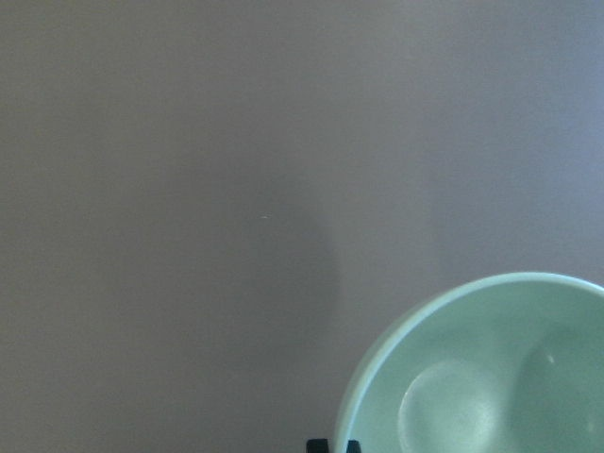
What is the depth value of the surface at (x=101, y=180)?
About 27.1 cm
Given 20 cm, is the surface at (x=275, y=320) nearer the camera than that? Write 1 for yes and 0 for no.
0
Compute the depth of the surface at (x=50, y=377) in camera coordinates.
About 25.7 cm
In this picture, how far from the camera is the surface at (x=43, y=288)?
About 26.1 cm
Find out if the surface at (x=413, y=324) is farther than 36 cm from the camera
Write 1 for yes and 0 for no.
0
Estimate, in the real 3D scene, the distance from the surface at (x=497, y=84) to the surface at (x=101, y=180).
About 28.7 cm
